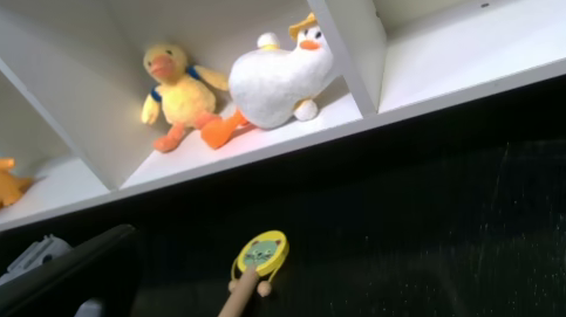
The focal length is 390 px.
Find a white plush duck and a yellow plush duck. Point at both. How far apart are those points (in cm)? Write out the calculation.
White plush duck: at (278, 78), depth ≈ 34.1 cm
Yellow plush duck: at (179, 91), depth ≈ 45.7 cm
Offset across the image ≈ 13.2 cm
Depth offset = 45.7 - 34.1 = 11.6 cm
Distance = √(offset across the image² + depth offset²) = √(13.2² + 11.6²) = 17.6 cm
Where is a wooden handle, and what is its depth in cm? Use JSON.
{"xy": [234, 307], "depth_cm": 30.7}
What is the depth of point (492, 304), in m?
0.234
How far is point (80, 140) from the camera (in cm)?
40.9
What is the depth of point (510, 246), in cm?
26.2
